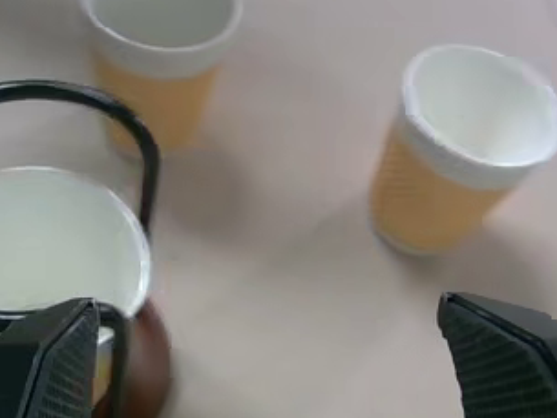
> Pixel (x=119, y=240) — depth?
9.4 in
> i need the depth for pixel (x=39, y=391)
2.8 in
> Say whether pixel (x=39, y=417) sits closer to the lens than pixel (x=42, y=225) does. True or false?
True
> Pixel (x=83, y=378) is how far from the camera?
3.6 in
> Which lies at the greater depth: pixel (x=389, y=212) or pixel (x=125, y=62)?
Pixel (x=389, y=212)
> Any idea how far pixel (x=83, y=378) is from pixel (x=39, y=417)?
0.8 in
